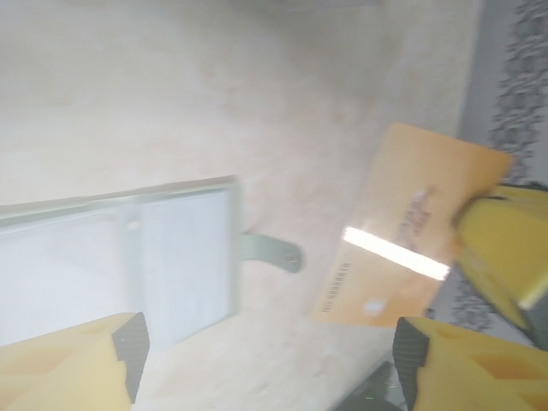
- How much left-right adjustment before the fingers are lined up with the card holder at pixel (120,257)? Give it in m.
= 0.081 to the left
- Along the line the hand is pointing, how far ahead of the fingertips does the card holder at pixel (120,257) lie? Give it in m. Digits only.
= 0.081
